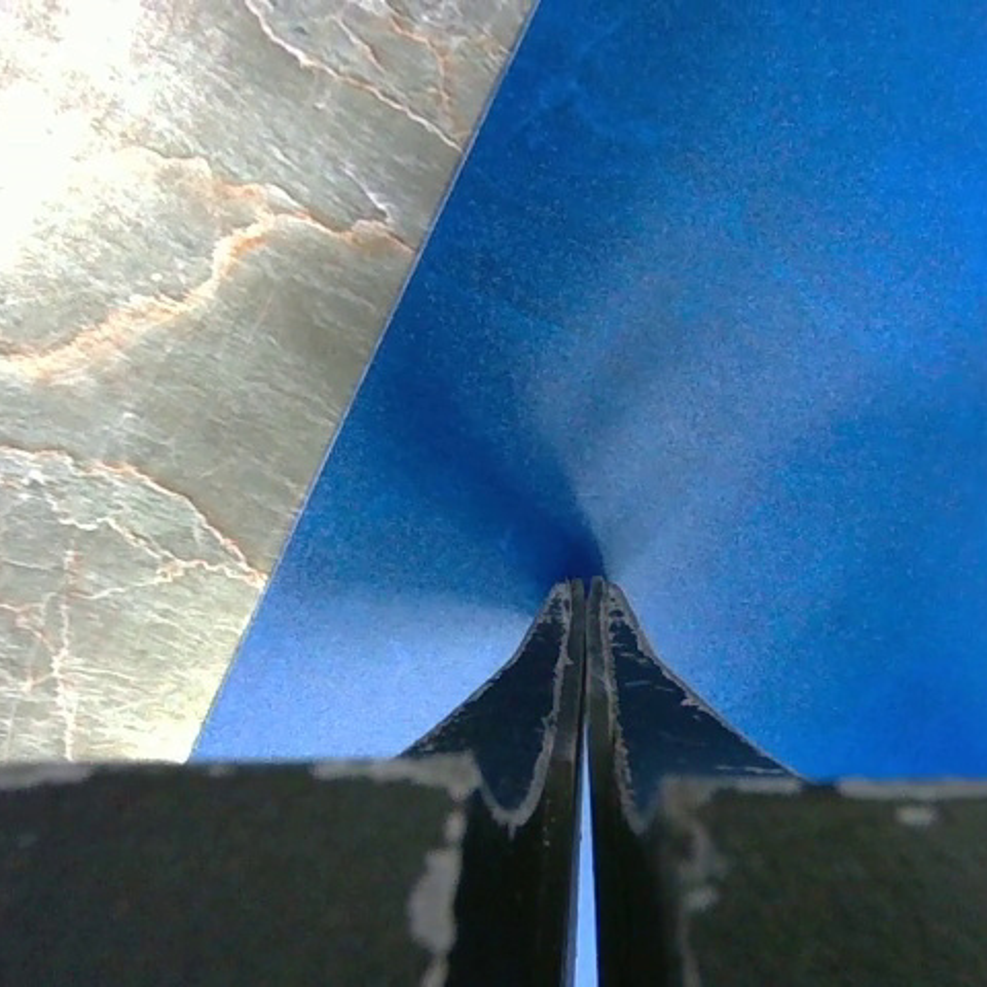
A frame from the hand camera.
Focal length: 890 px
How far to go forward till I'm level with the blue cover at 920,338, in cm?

3.1 cm.

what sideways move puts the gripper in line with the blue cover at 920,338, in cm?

Right 5.5 cm.

